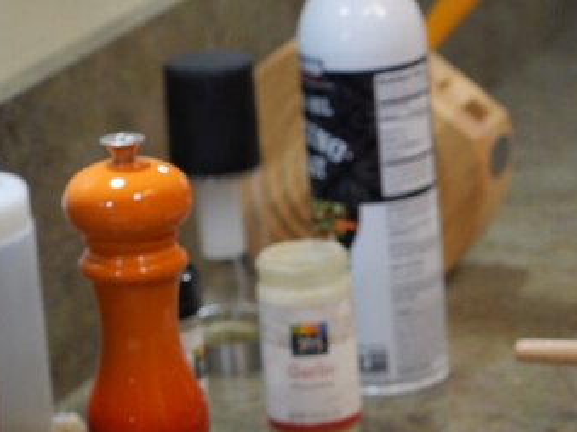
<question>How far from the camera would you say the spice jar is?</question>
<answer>roughly 1.62 m</answer>
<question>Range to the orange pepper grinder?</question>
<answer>roughly 1.49 m</answer>
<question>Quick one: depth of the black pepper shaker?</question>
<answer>roughly 1.75 m</answer>
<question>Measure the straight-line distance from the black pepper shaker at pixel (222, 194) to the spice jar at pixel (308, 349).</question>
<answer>roughly 0.17 m</answer>
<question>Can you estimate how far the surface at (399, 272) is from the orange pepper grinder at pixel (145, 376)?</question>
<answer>roughly 0.25 m</answer>
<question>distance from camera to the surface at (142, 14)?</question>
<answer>roughly 1.82 m</answer>
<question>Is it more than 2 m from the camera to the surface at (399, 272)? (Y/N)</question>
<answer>N</answer>
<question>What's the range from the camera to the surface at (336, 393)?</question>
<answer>roughly 1.64 m</answer>
